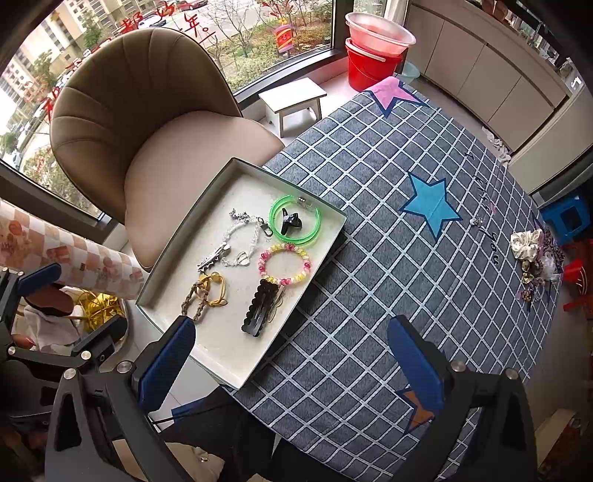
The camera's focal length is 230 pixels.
Between the white stool @ (294, 101) and the shallow white tray @ (208, 345), the lens is nearest to the shallow white tray.
Looking through the camera, point (105, 334) is about 10.4 centimeters away.
The depth at the desk @ (370, 230) is 33.9 centimeters.
Of the red bucket @ (370, 68) and point (224, 372), the one sitting further away is the red bucket @ (370, 68).
The depth at point (231, 164) is 34.9 centimeters.
The depth of point (477, 309) is 29.6 centimeters.
